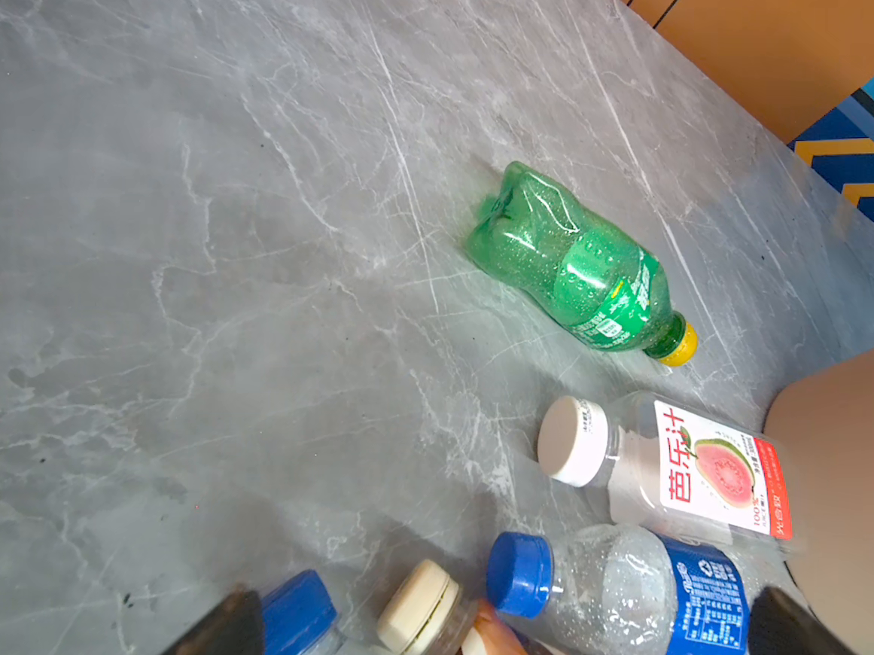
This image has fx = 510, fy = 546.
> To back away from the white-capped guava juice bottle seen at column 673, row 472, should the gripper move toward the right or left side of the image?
Left.
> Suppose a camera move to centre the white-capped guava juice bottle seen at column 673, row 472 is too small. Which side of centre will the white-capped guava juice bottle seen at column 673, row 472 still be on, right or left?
Right.
